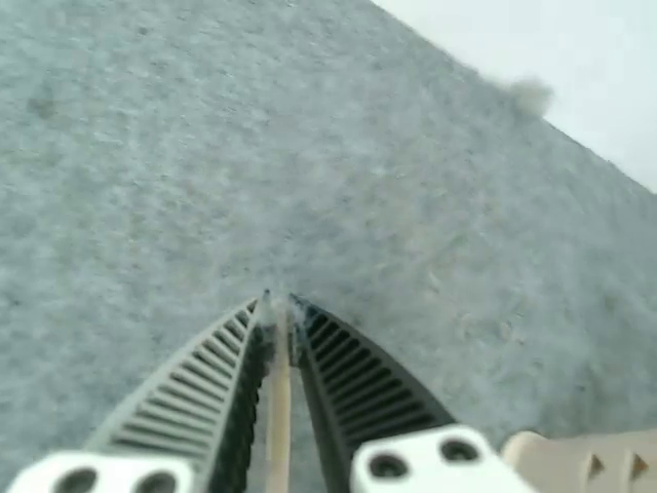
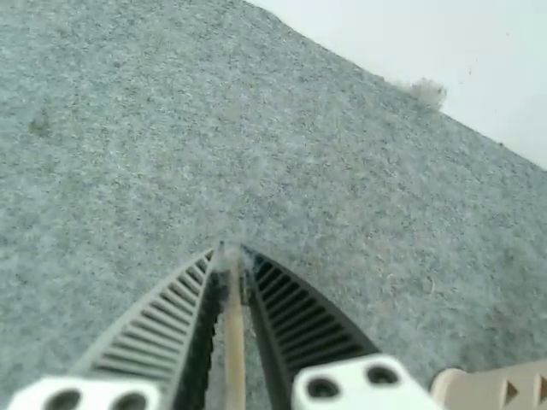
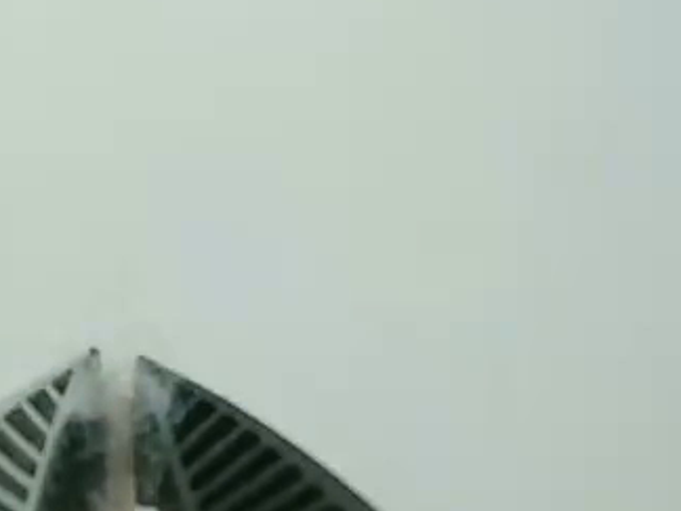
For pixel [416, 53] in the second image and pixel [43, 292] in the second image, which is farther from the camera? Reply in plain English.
Pixel [416, 53] in the second image is deeper.
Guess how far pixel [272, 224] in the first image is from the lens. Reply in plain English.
The camera is 20.4 cm from pixel [272, 224] in the first image.
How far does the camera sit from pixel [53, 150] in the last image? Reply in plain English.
Around 31.7 cm.
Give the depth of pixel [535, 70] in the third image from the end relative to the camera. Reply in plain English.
Approximately 30.2 cm.
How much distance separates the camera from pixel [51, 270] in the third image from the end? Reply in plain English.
The camera is 16.0 cm from pixel [51, 270] in the third image from the end.
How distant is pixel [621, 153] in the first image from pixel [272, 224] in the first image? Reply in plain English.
I get 26.8 cm.
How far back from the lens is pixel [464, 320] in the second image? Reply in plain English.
Its depth is about 24.0 cm.
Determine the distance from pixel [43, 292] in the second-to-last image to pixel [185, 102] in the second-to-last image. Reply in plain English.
I get 12.8 cm.
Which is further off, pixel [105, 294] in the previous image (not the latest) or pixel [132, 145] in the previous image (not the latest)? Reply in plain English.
The more distant is pixel [132, 145] in the previous image (not the latest).
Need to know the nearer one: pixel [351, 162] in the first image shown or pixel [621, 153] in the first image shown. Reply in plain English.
Pixel [351, 162] in the first image shown is nearer.
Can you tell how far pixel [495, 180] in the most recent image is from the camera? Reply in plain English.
The depth is 34.5 cm.
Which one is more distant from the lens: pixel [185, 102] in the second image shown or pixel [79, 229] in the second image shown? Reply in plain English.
The more distant is pixel [185, 102] in the second image shown.
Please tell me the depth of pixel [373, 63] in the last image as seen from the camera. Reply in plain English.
Maybe 33.0 cm.
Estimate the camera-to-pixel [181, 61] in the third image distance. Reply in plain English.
31.8 cm.
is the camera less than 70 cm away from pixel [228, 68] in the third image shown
Yes
